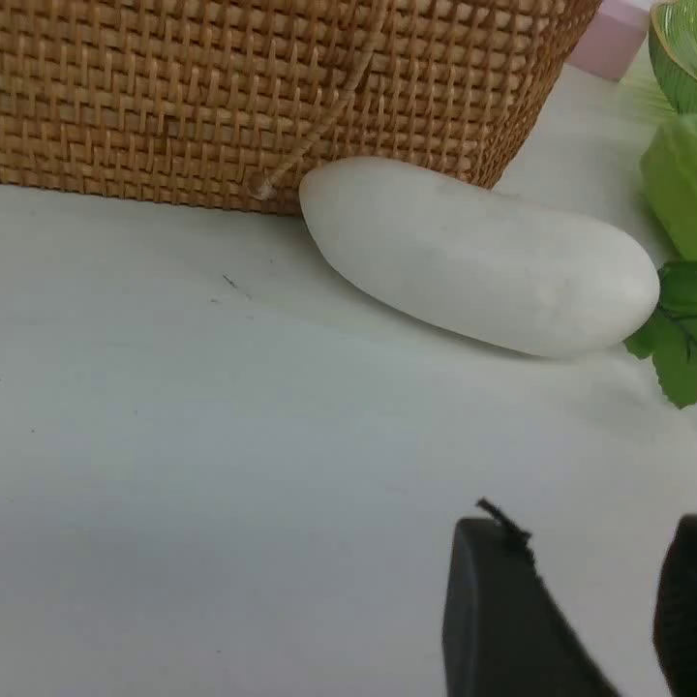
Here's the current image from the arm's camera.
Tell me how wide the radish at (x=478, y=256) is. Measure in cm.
5.0 cm, roughly.
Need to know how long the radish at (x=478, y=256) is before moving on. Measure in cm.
around 12.6 cm
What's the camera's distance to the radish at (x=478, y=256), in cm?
Looks like 29.2 cm.
